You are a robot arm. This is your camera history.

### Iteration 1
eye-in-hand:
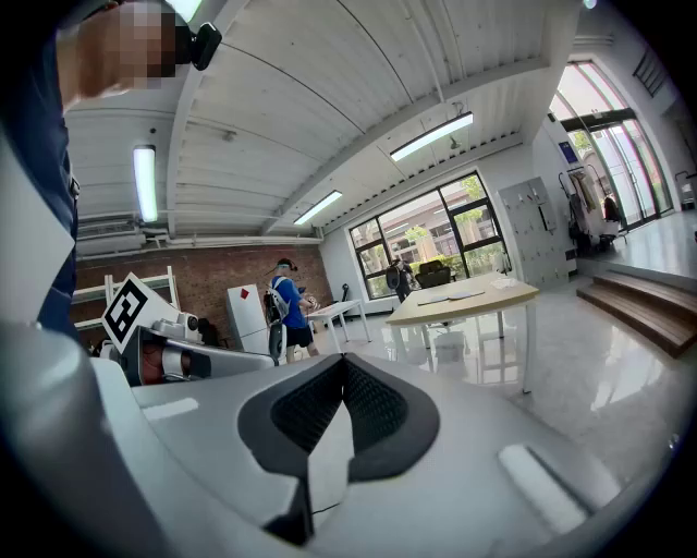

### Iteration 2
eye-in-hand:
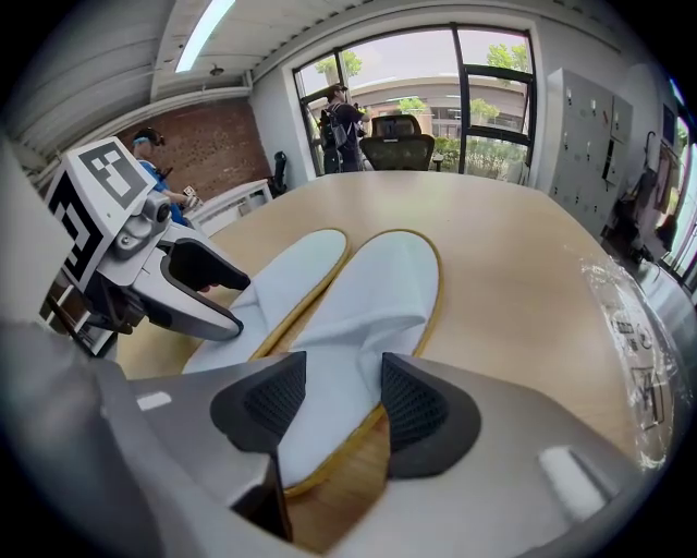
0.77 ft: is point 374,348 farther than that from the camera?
No
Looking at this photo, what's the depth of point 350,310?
About 0.4 ft
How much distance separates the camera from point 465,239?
About 0.7 ft
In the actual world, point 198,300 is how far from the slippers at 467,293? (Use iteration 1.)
About 12.3 ft
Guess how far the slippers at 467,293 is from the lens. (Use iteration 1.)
About 3.4 ft
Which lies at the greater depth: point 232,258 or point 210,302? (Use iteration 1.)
Point 232,258
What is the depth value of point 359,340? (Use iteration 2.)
About 0.4 ft
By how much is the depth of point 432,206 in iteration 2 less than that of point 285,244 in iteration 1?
12.6 ft
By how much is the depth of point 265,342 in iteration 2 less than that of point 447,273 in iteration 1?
6.5 ft
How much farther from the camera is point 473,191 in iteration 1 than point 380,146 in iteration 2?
5.9 ft
